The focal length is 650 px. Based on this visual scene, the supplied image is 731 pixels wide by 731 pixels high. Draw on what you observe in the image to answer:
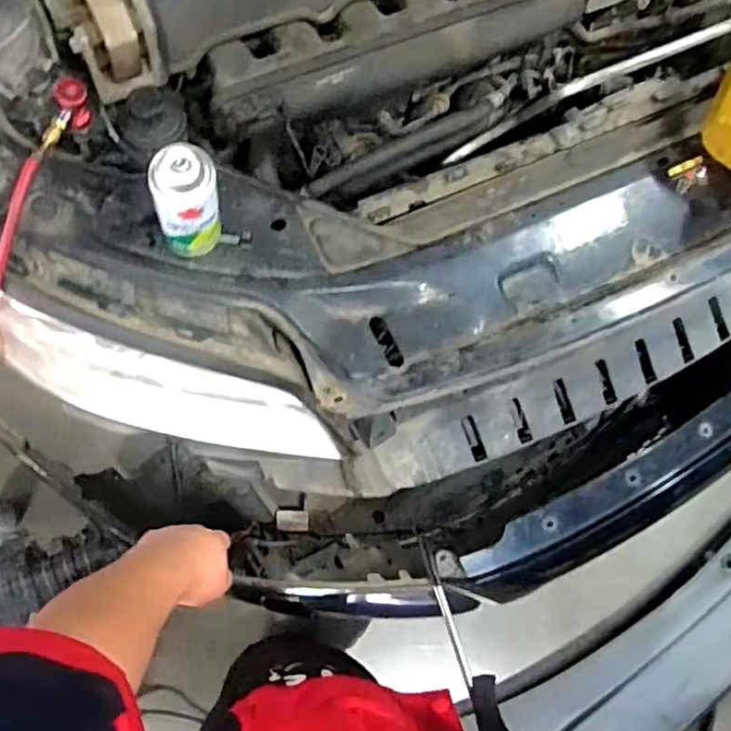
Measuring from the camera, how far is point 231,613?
129.6 cm

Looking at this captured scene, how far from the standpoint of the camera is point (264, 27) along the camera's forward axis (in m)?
0.824

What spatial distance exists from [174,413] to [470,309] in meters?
0.420

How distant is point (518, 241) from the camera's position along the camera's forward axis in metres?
0.845

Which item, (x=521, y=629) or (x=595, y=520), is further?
(x=521, y=629)

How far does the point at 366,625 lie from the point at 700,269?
0.913 meters

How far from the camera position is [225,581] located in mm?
632

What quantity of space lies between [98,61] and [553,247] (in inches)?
23.34

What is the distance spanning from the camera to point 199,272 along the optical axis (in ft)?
2.461

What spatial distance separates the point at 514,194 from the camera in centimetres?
86.8

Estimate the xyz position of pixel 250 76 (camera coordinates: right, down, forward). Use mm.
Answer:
(-142, -343, 802)

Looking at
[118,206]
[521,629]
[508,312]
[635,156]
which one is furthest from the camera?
[521,629]

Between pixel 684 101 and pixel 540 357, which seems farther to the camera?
pixel 684 101

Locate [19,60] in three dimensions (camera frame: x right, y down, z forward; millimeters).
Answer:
(-390, -339, 731)

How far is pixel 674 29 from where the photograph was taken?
3.623ft

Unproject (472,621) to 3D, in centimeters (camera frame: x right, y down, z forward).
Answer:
(22.0, 54.2, 135.7)

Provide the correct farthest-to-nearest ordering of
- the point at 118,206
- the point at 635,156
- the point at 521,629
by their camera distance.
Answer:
the point at 521,629, the point at 635,156, the point at 118,206

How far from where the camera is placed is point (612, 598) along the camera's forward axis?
1414 mm

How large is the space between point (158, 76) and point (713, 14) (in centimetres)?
87.5

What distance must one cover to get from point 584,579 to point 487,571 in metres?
0.603

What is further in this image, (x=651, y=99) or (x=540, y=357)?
(x=651, y=99)

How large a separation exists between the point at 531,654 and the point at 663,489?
21.66 inches

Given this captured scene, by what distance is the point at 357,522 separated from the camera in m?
1.360
